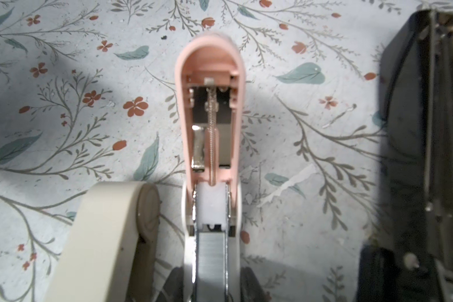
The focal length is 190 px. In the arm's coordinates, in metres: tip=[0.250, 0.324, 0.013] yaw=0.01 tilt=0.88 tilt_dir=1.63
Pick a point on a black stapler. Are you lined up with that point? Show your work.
Black stapler: at (430, 149)
Where the gripper would land, going straight down: (210, 278)
Gap right in the image: about 0.103 m
Gap up in the image: about 0.050 m
Image right, in the arm's axes = (cos(yaw), sin(yaw)) = (cos(0.01), sin(0.01)) = (1.000, 0.010)
Image up, in the arm's axes = (-sin(yaw), cos(yaw)) = (-0.010, 1.000)
Move = gap right * image right + gap up * image up = 0.103 * (1.000, 0.010) + 0.050 * (-0.010, 1.000) = (0.102, 0.051) m
Target = tip + move = (0.250, 0.324) + (0.102, 0.051) = (0.352, 0.375) m
Distance to move = sqrt(0.102^2 + 0.051^2) = 0.114 m
Lined up (within 0.02 m)? 0.114 >= 0.02, so no
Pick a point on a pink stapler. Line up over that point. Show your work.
Pink stapler: at (207, 56)
Where the gripper would land, going straight down: (210, 278)
Gap right in the image: about 0.004 m
Gap up in the image: about 0.063 m
Image right, in the arm's axes = (cos(yaw), sin(yaw)) = (cos(0.01), sin(0.01)) = (1.000, 0.010)
Image up, in the arm's axes = (-sin(yaw), cos(yaw)) = (-0.010, 1.000)
Move = gap right * image right + gap up * image up = 0.004 * (1.000, 0.010) + 0.063 * (-0.010, 1.000) = (0.003, 0.063) m
Target = tip + move = (0.250, 0.324) + (0.003, 0.063) = (0.253, 0.387) m
Distance to move = sqrt(0.003^2 + 0.063^2) = 0.063 m
Lined up before moving (within 0.02 m)? 0.063 >= 0.02, so no
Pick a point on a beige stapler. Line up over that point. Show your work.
Beige stapler: at (113, 239)
Where the gripper would land, going straight down: (210, 278)
Gap right in the image: about -0.035 m
Gap up in the image: about 0.015 m
Image right, in the arm's axes = (cos(yaw), sin(yaw)) = (cos(0.01), sin(0.01)) = (1.000, 0.010)
Image up, in the arm's axes = (-sin(yaw), cos(yaw)) = (-0.010, 1.000)
Move = gap right * image right + gap up * image up = -0.035 * (1.000, 0.010) + 0.015 * (-0.010, 1.000) = (-0.035, 0.015) m
Target = tip + move = (0.250, 0.324) + (-0.035, 0.015) = (0.215, 0.339) m
Distance to move = sqrt((-0.035)^2 + 0.015^2) = 0.038 m
Lined up before moving (within 0.02 m)? 0.038 >= 0.02, so no
